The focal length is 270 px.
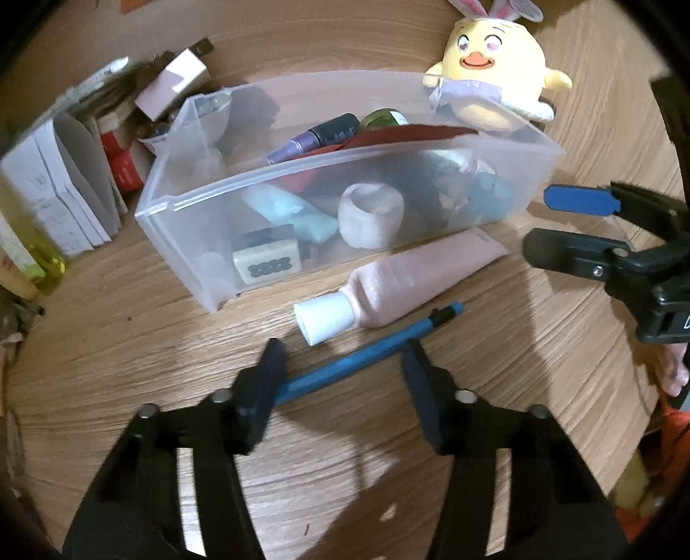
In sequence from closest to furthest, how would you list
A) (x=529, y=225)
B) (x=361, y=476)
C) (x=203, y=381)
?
(x=361, y=476) < (x=203, y=381) < (x=529, y=225)

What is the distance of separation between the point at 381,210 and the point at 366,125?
8.9cm

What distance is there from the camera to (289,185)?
93mm

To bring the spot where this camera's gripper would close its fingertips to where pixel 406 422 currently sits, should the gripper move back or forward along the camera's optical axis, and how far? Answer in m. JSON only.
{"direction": "back", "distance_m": 0.023}

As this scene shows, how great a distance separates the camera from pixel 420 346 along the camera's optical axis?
0.105 metres

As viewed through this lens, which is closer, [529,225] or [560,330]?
[560,330]

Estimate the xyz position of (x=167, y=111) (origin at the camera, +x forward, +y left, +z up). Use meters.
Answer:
(0.173, 0.170, 0.160)

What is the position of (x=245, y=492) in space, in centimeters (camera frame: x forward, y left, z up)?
(8.5, 4.6, -9.8)

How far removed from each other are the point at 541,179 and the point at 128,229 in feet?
1.156

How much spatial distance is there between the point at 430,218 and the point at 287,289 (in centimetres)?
9.3

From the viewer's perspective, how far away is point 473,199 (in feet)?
0.483

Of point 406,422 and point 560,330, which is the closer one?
point 406,422

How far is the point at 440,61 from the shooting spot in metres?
0.290

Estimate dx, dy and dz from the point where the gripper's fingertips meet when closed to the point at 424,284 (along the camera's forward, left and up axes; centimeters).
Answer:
(0.7, -4.3, 3.1)

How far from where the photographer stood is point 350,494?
88mm

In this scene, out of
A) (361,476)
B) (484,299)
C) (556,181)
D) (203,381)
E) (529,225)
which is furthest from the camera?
(556,181)

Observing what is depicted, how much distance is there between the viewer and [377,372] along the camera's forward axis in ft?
0.401

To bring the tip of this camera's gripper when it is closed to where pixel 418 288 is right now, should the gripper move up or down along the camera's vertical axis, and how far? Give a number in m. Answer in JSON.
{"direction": "up", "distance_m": 0.030}

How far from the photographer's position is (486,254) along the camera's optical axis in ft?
0.505

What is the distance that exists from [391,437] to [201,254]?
0.118 metres

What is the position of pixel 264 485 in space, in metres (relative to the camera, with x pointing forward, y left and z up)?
(0.089, 0.037, -0.094)

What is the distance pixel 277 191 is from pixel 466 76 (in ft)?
1.012

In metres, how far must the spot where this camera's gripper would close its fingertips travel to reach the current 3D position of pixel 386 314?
0.027

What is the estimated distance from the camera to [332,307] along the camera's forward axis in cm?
12.2

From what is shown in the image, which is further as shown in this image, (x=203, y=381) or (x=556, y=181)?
(x=556, y=181)

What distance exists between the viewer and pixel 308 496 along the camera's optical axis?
8.7cm
